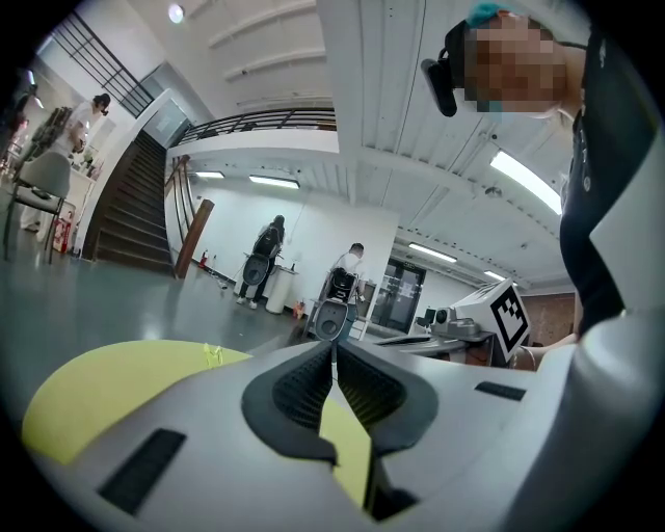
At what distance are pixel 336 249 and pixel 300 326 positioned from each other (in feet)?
4.712

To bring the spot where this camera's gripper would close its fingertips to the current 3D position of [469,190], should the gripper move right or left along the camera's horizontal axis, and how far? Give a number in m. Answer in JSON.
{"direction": "right", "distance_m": 1.716}

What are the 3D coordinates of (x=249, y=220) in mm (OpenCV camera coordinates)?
(-1845, -995, 3170)

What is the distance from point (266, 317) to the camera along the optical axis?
2015mm

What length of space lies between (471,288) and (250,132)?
757.7 cm

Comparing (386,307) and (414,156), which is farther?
(386,307)

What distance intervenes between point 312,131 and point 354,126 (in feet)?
2.860

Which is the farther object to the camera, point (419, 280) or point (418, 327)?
point (419, 280)

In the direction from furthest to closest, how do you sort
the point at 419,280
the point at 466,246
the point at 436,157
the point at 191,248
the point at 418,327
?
the point at 419,280, the point at 418,327, the point at 466,246, the point at 191,248, the point at 436,157

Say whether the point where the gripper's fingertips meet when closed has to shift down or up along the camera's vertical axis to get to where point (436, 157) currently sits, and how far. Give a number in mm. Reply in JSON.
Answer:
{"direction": "up", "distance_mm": 1345}

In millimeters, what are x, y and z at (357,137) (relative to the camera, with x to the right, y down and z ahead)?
(290, -1505, 1531)

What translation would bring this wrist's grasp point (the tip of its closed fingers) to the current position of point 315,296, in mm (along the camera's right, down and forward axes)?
(-320, 491, 2586)

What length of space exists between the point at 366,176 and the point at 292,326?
8.206 ft

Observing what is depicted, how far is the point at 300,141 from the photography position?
1.848 metres

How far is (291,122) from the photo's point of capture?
218.6cm

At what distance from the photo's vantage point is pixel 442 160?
1453 mm

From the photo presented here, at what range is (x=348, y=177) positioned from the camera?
2.141 m

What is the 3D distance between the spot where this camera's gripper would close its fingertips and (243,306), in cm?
241.9

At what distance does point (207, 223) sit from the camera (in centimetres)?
331.3

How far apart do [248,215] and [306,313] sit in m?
2.485

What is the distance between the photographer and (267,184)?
3300 mm

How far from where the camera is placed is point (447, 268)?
14.056ft

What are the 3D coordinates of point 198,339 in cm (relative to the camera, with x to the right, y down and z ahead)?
(-99.4, 54.7, 88.9)

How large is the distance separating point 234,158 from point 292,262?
2632mm

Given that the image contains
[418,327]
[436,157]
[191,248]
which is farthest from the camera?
[418,327]

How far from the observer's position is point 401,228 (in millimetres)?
3433

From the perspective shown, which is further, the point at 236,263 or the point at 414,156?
the point at 236,263
